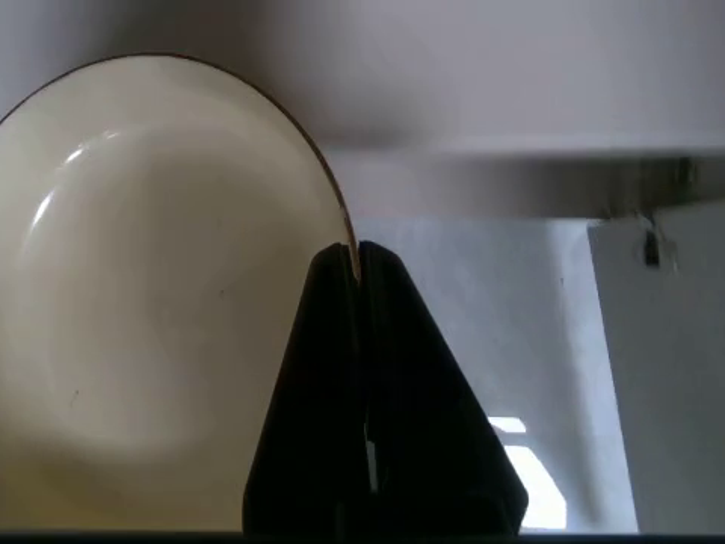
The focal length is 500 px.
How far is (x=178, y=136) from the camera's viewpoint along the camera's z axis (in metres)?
0.148

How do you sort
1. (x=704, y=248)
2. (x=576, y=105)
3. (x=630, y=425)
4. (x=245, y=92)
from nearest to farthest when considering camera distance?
(x=245, y=92) → (x=576, y=105) → (x=704, y=248) → (x=630, y=425)

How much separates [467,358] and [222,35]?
0.484 metres

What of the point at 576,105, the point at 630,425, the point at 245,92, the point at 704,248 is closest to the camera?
the point at 245,92

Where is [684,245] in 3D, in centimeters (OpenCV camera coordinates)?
(21.1, -1.8, 34.4)

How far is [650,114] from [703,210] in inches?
6.16

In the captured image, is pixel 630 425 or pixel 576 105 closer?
pixel 576 105

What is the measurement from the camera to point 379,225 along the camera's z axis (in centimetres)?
49.6

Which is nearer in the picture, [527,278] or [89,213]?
[89,213]

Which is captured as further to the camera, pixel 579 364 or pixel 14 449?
pixel 579 364

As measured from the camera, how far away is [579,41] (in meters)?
0.204

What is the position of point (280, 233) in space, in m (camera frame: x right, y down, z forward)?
(-0.025, -0.012, 0.147)

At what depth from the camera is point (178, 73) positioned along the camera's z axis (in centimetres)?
13.7

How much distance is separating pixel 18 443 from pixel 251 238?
97 millimetres

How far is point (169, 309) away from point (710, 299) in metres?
0.319

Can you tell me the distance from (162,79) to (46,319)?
0.282 ft

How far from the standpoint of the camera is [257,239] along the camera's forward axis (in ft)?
0.490

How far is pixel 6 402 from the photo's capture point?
147 millimetres

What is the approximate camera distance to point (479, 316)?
599 mm

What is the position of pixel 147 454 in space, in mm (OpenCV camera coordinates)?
(-68, 58, 151)

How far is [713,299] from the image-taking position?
316 millimetres

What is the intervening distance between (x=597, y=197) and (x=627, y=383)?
16.8 cm

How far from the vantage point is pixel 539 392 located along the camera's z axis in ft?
1.987
